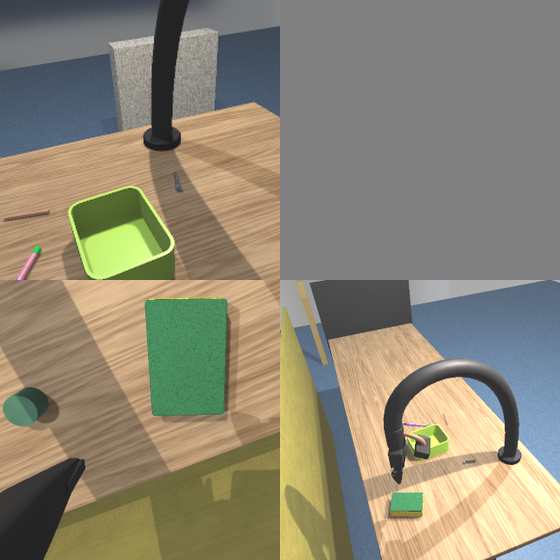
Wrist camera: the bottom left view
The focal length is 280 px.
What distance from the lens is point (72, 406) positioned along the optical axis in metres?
0.33

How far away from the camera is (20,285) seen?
0.28 meters

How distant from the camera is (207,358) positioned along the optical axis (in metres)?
0.25

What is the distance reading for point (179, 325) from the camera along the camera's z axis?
239 millimetres

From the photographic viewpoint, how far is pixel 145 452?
1.131 ft

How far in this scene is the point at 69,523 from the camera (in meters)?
0.79

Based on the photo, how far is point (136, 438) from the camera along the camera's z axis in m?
0.34

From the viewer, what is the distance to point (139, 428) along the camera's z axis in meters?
0.33

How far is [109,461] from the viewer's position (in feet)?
1.17
